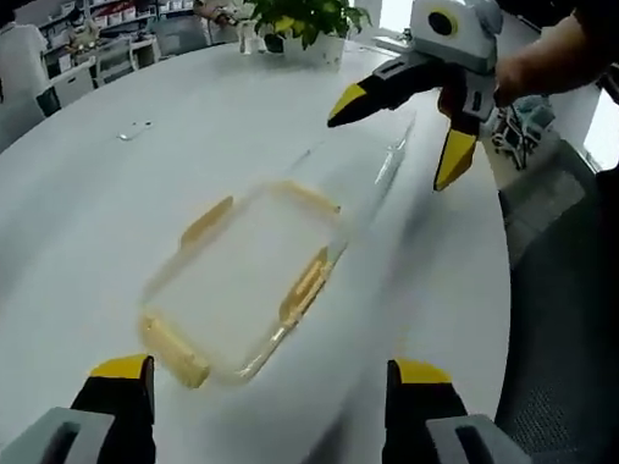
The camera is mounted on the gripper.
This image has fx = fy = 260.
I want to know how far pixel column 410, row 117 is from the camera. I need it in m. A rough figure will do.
0.48 metres
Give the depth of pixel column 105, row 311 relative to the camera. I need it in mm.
156 millimetres
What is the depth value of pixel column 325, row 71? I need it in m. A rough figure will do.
0.66 metres
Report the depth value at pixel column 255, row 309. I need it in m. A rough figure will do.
0.18 metres
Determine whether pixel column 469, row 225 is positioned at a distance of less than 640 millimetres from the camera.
Yes
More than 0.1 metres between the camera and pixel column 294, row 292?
Yes
